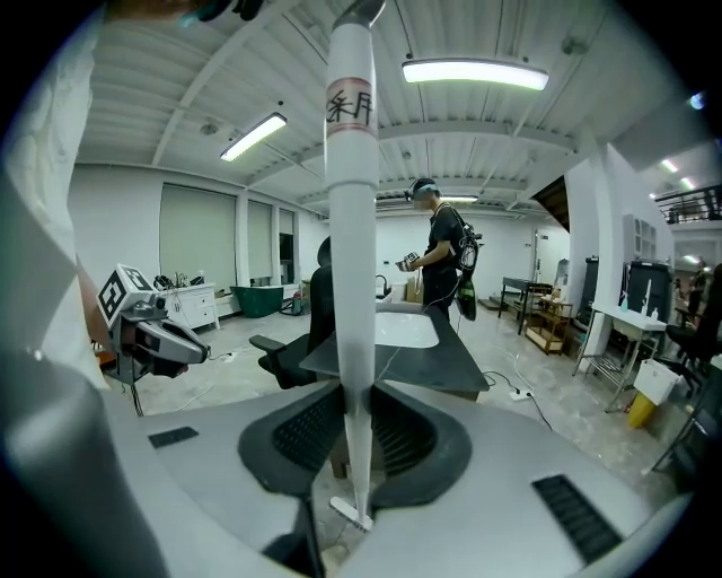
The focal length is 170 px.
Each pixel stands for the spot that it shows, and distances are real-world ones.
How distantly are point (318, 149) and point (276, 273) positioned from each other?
9.500ft

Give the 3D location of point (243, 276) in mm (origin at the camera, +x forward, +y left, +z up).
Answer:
(3093, 2432, 410)

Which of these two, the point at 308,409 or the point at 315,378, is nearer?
the point at 308,409

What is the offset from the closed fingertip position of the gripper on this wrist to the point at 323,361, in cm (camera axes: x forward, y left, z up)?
(33.6, 9.7, -12.6)

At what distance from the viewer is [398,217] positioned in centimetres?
451.5

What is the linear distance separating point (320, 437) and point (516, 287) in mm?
3472

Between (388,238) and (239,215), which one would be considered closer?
(239,215)

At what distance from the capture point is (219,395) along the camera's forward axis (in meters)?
1.057

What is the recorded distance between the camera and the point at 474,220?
150.44 inches

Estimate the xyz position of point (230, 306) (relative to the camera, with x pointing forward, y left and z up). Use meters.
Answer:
(2.843, 2.538, -0.205)

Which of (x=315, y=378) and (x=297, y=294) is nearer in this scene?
(x=315, y=378)

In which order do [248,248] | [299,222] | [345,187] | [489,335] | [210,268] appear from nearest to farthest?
[345,187], [489,335], [210,268], [248,248], [299,222]

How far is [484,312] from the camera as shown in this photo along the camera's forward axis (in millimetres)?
3295

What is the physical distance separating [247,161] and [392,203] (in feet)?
11.054

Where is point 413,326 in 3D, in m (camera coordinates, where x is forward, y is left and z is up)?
(0.731, -0.231, -0.137)

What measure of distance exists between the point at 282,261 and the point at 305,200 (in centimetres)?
165.7

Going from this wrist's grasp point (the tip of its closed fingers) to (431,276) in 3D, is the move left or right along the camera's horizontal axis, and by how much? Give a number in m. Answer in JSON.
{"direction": "right", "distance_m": 0.487}

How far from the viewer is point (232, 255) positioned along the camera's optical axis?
2947mm

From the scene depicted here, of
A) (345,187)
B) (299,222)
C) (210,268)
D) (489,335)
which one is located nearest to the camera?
(345,187)

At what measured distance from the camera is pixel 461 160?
2226mm

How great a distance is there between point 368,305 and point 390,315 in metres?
0.839

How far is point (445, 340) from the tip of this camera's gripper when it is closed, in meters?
0.552

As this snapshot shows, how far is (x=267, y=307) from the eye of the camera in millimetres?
3221

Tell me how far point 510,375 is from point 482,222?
4051 millimetres

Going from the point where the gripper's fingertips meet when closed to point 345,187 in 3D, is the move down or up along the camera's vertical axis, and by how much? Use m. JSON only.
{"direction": "up", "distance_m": 0.098}

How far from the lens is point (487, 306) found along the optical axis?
11.332ft

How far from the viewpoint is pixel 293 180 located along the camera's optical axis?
2906mm
